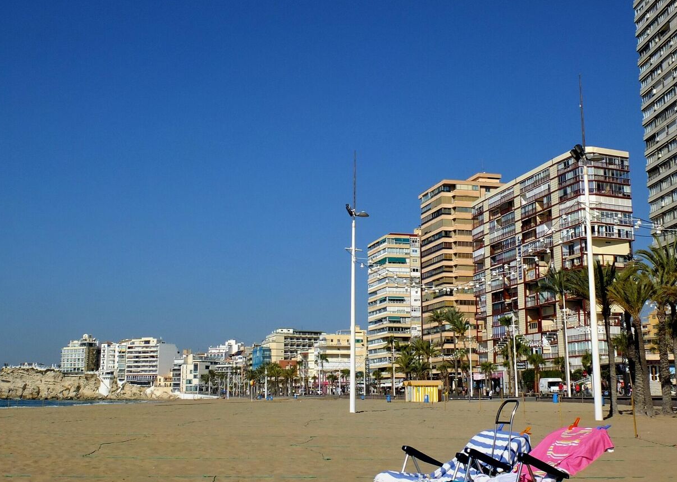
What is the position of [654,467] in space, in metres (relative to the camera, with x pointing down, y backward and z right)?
(3.41, -12.01, 4.77)

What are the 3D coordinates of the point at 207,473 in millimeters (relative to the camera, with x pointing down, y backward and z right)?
(3253, -11248, -1832)

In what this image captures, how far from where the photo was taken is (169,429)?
21.8 metres

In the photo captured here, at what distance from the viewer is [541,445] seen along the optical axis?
827 cm

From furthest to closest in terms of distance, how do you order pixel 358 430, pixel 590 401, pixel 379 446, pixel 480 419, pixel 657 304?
pixel 590 401, pixel 657 304, pixel 480 419, pixel 358 430, pixel 379 446

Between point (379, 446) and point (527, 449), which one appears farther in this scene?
point (379, 446)

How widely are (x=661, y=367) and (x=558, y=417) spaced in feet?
18.8

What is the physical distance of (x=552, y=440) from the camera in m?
8.21

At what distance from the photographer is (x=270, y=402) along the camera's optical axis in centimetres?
6439

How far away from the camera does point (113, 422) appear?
26350 millimetres

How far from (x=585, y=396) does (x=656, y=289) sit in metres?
30.6

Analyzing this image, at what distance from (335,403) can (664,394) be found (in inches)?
1107

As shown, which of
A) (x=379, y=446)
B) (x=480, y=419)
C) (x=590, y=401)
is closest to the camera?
(x=379, y=446)

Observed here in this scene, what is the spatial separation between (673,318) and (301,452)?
2281 centimetres

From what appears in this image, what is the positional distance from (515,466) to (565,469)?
0.48 metres

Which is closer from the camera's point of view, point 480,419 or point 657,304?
point 480,419

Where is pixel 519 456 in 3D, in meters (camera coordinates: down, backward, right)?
(1.91, -7.08, 1.61)

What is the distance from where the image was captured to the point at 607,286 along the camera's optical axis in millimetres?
32957

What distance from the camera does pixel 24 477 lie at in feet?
34.4

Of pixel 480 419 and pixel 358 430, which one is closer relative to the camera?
pixel 358 430

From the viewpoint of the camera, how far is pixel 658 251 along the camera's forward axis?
106 ft

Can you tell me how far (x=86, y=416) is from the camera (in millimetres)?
32779

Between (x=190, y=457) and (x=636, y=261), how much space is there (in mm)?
24602
